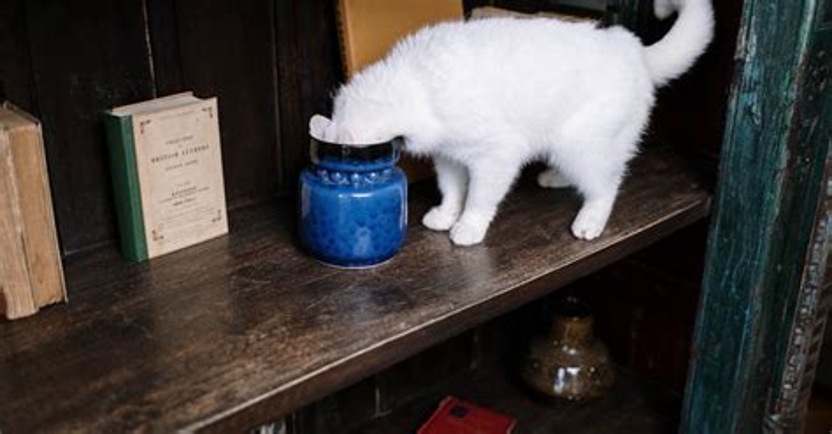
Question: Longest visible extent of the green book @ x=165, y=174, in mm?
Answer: 184

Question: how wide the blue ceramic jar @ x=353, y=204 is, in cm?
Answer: 12.5

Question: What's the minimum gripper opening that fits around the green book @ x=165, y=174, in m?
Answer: 0.129

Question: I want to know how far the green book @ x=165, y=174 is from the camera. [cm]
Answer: 160.7

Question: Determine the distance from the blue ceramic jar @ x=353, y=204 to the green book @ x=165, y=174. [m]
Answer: 0.227

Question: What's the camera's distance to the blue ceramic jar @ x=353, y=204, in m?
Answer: 1.587

